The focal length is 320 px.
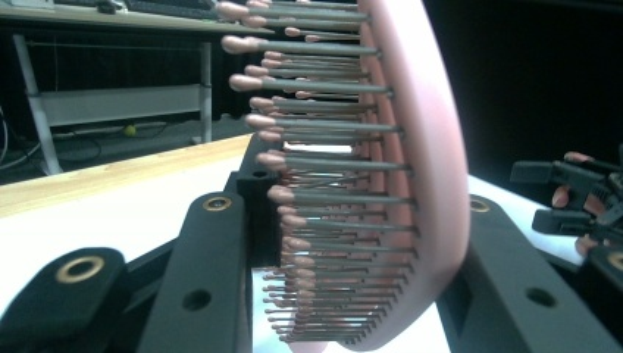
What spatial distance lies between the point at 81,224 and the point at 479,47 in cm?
119.0

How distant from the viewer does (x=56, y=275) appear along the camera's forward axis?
0.056 metres

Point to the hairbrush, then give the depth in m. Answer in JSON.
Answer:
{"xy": [429, 162], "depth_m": 0.054}

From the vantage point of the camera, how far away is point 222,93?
7.381 feet

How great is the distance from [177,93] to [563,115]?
5.539 ft

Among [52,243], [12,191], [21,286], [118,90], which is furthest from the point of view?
[118,90]

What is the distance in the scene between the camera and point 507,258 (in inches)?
2.42

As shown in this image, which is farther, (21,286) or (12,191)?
(12,191)

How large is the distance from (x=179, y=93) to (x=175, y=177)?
1491 millimetres

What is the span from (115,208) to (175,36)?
0.895m

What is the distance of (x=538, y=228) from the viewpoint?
29.7 centimetres

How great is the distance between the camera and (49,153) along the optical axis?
1377 mm

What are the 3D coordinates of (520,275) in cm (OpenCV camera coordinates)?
(3.8, 1.8, 5.7)

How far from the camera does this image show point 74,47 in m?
1.333

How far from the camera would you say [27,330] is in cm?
4.7

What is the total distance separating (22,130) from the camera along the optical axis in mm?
1615

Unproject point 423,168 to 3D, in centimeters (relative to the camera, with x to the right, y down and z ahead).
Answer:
(1.9, -0.1, 5.5)

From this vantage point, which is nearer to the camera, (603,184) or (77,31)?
(603,184)
